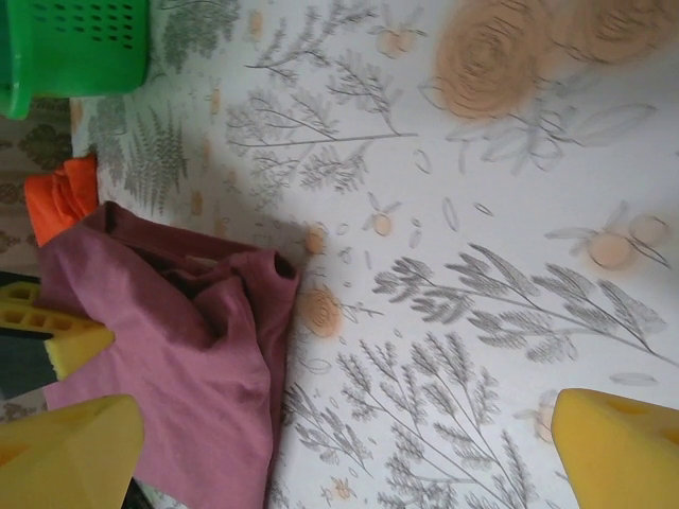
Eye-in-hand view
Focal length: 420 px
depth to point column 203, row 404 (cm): 23.6
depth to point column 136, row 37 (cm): 33.8
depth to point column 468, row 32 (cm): 14.7
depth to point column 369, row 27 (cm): 17.9
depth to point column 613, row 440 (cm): 7.5
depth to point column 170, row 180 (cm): 34.7
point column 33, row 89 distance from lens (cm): 29.8
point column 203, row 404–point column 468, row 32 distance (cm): 22.6
